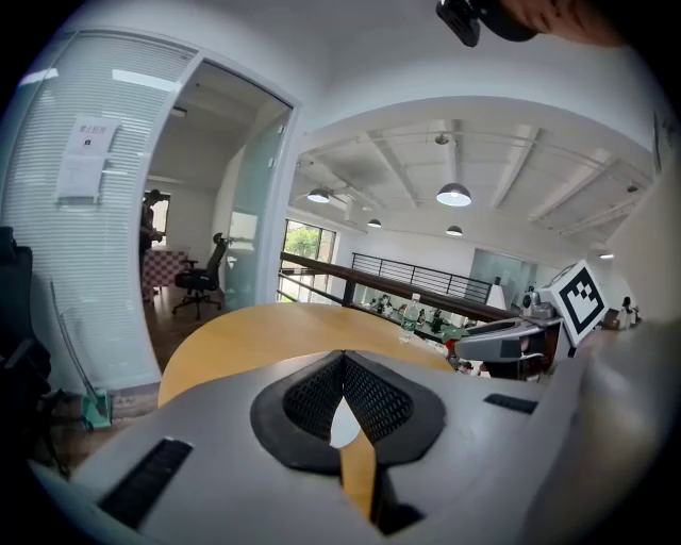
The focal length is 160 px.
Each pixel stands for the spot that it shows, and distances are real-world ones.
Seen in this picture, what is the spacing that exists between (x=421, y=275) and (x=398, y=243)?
159.0cm

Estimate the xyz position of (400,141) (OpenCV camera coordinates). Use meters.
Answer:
(1.190, -2.635, 2.601)

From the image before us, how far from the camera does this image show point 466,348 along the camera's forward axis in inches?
5.88

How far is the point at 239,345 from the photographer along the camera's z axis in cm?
46.4

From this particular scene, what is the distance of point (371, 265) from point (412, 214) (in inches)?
106.61

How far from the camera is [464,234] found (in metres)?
4.857

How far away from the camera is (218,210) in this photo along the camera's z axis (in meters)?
2.606

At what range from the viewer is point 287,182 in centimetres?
122.7

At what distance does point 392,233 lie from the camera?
6.380 m

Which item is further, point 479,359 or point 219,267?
point 219,267

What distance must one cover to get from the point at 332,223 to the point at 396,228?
2561 millimetres

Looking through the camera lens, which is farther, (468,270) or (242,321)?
(468,270)

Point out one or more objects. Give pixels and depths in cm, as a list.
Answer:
- plate (344, 420): 27.8 cm

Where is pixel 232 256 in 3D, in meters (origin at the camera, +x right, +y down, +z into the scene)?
(-1.201, -0.176, 1.577)

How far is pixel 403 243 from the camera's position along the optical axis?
6.174m

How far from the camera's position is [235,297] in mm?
1558

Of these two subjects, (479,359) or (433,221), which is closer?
(479,359)

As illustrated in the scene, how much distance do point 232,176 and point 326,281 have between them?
5030 mm
